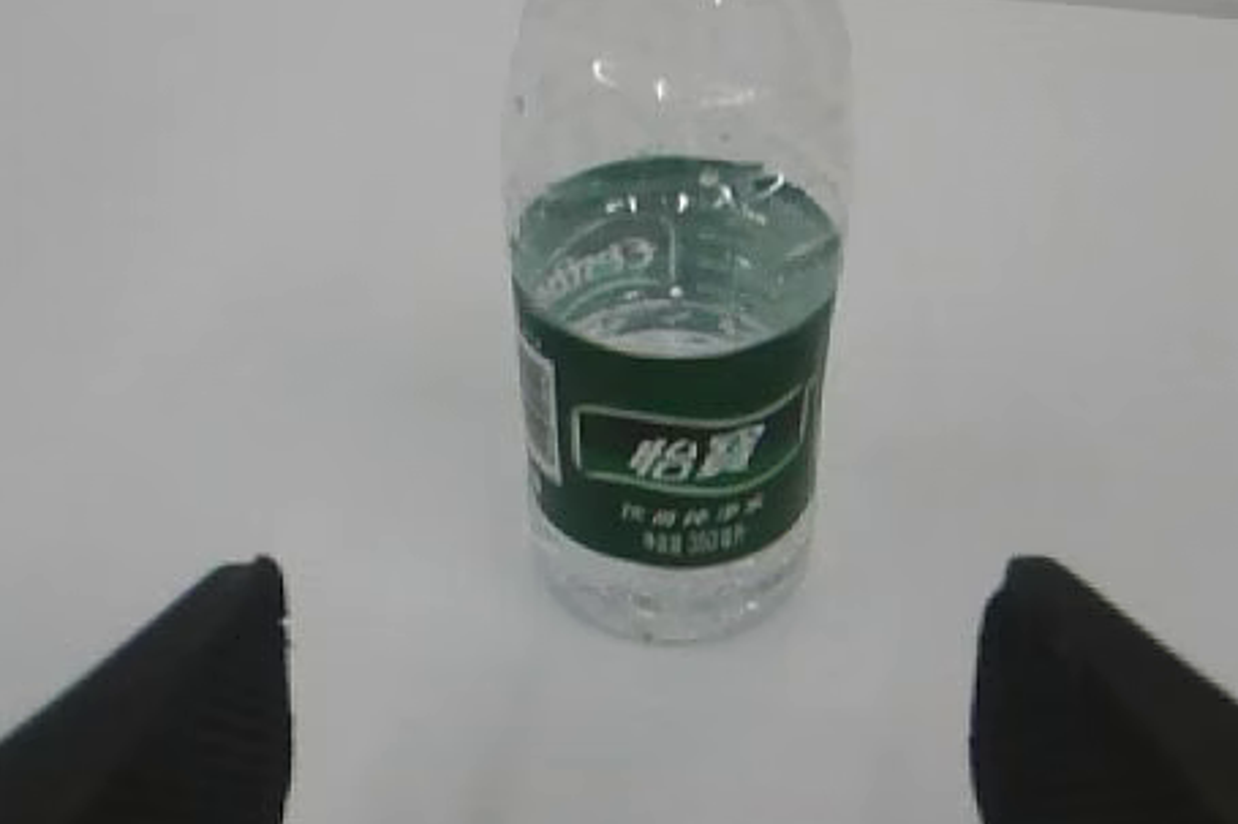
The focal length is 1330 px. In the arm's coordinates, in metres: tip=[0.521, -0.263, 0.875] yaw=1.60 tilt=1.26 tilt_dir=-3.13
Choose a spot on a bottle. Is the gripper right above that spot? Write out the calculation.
Bottle: at (670, 131)
Going straight down, the gripper lands: below the image
Offset right in the image ≈ 0.008 m
Offset up in the image ≈ 0.083 m
Image right, in the arm's axes = (cos(yaw), sin(yaw)) = (cos(1.60), sin(1.60)) = (-0.029, 1.000)
Image up, in the arm's axes = (-sin(yaw), cos(yaw)) = (-1.000, -0.029)
Move = offset right · image right + offset up · image up = 0.008 · (-0.029, 1.000) + 0.083 · (-1.000, -0.029) = (-0.083, 0.006) m
Goal = tip + move = (0.521, -0.263) + (-0.083, 0.006) = (0.438, -0.257) m
Distance to move = √((-0.083)² + 0.006²) = 0.083 m
Lined up (within 0.02 m)? 0.083 ≥ 0.02, so no
